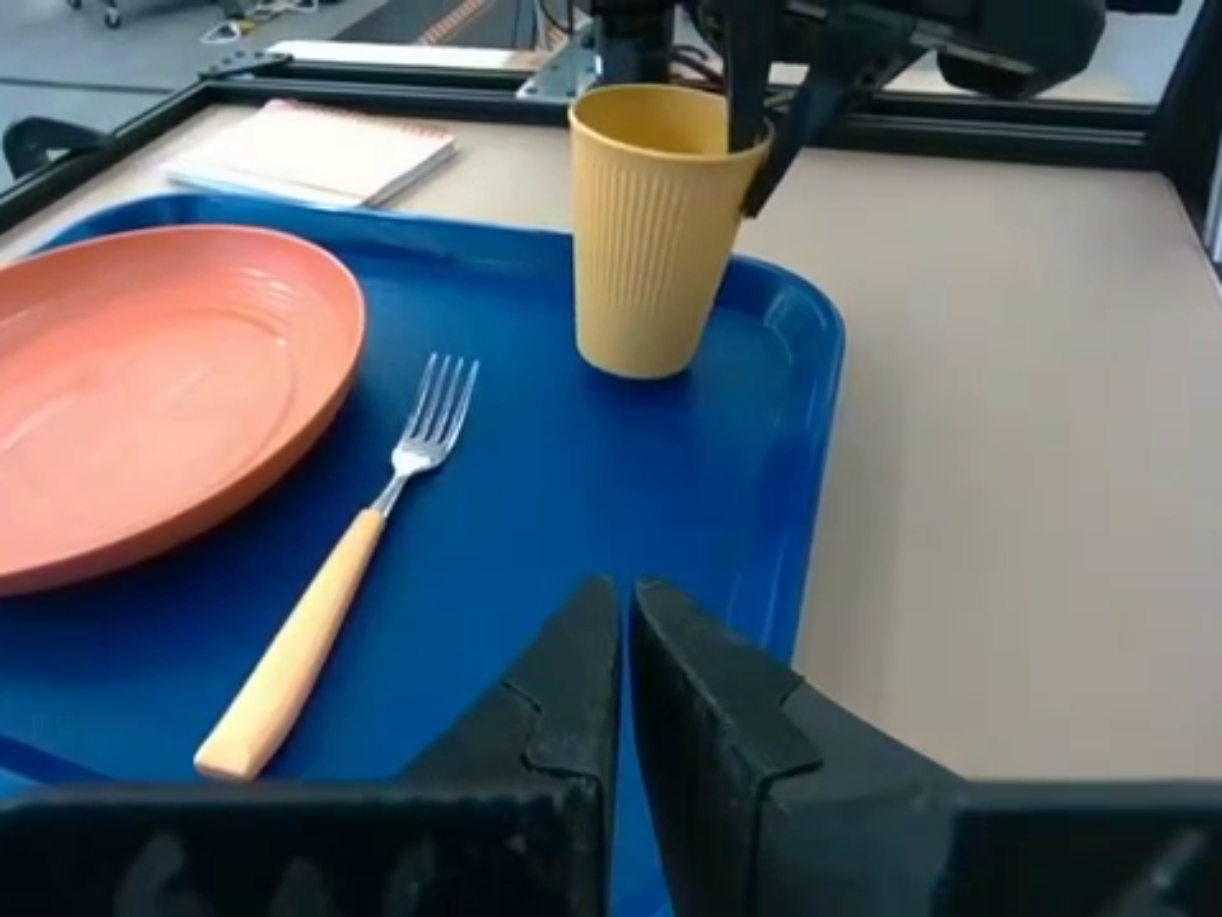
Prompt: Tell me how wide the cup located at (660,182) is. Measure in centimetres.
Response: 7 centimetres.

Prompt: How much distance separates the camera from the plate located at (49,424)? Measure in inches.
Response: 15 inches.

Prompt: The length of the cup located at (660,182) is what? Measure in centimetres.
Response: 12 centimetres.

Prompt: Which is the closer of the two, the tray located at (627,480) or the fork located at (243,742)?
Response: The fork.

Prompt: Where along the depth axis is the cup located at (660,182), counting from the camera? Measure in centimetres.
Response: 31 centimetres.

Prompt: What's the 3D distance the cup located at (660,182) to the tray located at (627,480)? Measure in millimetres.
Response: 119 millimetres.

